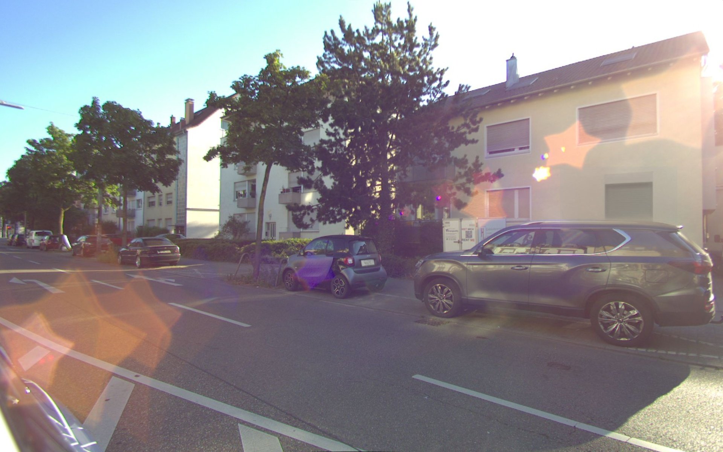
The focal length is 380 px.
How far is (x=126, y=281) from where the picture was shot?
489 inches

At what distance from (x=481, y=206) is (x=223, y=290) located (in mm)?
13064

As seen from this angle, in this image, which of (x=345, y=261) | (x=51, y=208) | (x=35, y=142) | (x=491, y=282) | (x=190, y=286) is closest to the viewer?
(x=491, y=282)

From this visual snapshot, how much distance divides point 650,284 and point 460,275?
9.11 ft

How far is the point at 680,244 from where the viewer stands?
510 cm

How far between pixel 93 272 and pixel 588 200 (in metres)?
20.7

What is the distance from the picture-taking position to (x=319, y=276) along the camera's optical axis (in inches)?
381

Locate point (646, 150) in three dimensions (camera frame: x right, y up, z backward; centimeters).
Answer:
(1114, 278, -1439)

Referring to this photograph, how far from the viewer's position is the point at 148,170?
19.4m

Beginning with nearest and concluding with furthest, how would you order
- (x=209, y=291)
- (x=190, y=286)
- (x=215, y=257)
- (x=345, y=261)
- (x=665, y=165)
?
(x=345, y=261) → (x=209, y=291) → (x=190, y=286) → (x=665, y=165) → (x=215, y=257)

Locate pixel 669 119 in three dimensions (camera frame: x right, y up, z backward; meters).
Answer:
(11.68, 3.79, -14.01)

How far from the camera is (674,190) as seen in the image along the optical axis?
13.8 metres

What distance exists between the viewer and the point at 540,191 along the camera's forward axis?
55.3 ft

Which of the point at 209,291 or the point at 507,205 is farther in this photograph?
the point at 507,205

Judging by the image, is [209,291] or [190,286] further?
[190,286]

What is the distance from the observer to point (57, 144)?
108 ft

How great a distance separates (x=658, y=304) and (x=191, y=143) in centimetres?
4158

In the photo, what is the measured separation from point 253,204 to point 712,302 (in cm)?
2995

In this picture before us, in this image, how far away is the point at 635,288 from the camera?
5.30 metres

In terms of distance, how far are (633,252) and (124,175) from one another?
76.7 feet

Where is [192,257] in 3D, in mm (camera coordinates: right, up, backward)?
(-9896, -1918, -22807)

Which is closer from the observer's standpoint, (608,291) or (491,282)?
(608,291)

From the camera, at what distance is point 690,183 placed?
44.4 feet
